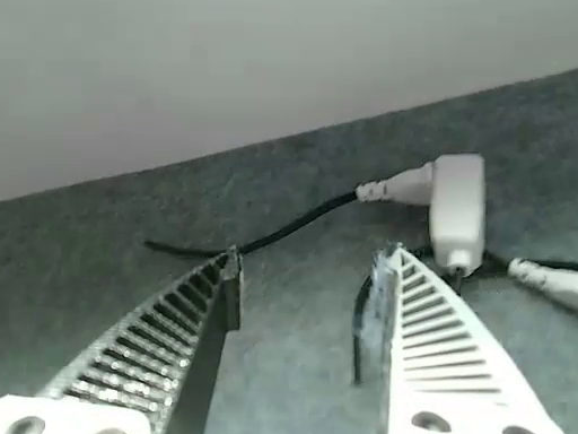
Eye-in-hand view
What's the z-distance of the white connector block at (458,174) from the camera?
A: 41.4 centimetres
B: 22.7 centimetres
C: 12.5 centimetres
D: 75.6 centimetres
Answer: B
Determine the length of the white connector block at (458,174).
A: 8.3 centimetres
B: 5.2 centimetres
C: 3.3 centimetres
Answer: B
